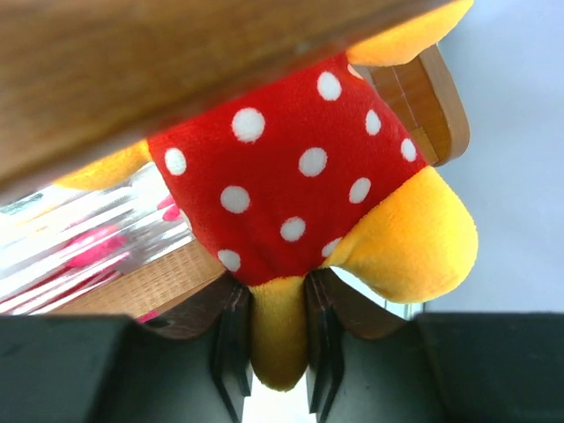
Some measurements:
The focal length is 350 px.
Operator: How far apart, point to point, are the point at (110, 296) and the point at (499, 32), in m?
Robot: around 0.36m
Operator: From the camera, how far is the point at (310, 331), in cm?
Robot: around 11cm
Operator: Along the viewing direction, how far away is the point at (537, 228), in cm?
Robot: around 26cm
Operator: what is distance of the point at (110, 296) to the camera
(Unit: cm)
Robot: around 15cm
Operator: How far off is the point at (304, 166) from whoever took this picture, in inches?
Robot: around 4in
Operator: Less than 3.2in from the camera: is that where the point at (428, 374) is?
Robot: yes
